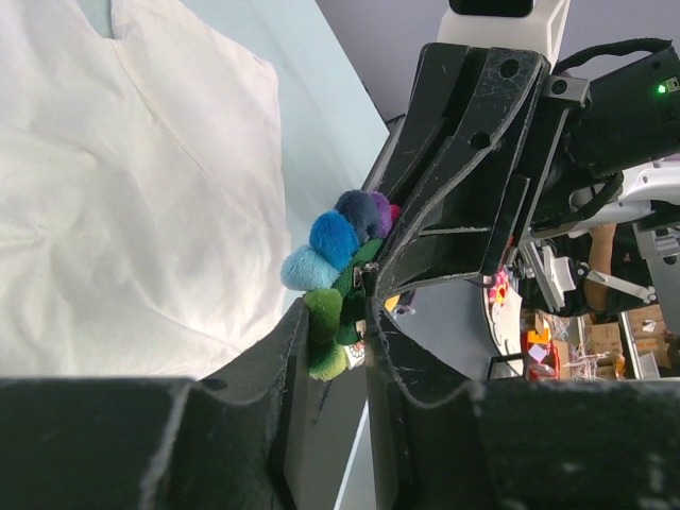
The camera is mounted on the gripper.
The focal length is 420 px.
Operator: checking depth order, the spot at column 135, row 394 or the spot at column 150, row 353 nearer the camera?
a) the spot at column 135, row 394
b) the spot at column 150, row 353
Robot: a
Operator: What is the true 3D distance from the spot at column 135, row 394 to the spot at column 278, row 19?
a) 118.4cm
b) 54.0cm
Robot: b
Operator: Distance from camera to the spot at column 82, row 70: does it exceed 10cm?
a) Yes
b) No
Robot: a
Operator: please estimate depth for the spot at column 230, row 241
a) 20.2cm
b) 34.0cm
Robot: b
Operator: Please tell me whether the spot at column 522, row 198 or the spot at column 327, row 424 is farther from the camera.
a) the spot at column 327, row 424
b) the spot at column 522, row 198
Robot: a
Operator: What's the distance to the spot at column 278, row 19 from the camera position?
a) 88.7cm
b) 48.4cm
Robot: b
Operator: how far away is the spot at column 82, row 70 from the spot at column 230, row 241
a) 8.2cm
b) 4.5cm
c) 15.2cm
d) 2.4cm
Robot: c
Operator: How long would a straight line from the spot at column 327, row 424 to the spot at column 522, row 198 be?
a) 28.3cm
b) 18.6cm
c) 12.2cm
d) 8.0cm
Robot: a
